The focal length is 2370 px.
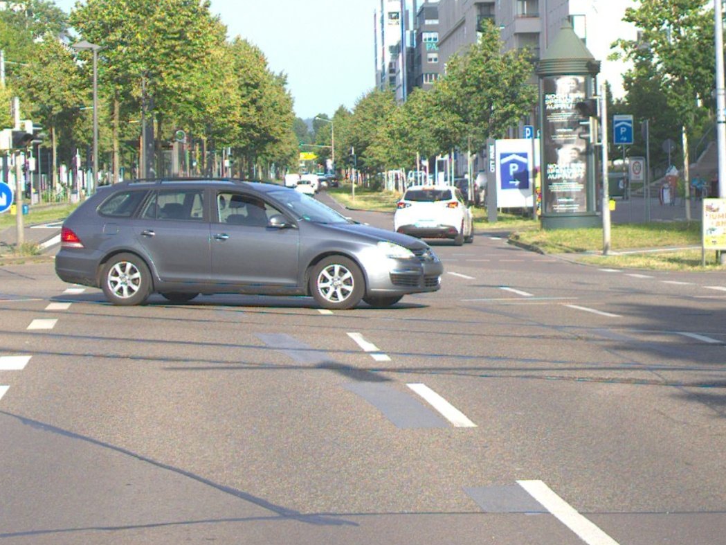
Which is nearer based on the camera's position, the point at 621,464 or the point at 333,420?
the point at 621,464

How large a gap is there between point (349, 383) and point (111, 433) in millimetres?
3334

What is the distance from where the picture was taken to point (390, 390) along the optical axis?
630 inches

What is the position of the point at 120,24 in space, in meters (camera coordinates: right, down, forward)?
(-6.58, -6.68, 64.09)

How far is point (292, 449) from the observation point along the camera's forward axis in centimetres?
1278

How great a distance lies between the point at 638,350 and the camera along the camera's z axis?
19602 millimetres

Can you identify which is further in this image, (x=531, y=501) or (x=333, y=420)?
(x=333, y=420)

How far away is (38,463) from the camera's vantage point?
40.5 ft

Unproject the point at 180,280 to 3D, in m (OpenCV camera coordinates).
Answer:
(-2.10, 0.08, 27.18)

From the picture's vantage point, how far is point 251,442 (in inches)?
518

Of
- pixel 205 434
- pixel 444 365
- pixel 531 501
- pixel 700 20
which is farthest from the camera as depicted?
pixel 700 20

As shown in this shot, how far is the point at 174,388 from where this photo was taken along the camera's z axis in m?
16.3

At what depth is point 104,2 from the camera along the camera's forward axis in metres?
65.2

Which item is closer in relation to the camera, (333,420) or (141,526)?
(141,526)

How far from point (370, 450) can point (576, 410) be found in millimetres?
2441

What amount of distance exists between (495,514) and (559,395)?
5.30 metres

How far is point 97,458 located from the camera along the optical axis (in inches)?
493

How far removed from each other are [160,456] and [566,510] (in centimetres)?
276

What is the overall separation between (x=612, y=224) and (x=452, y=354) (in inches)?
1531

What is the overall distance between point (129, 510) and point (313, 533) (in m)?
1.13

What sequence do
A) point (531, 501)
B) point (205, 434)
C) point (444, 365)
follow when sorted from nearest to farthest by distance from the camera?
1. point (531, 501)
2. point (205, 434)
3. point (444, 365)

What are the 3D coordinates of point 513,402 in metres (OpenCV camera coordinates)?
(0.96, 0.82, 15.17)

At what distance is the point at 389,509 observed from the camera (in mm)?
10670
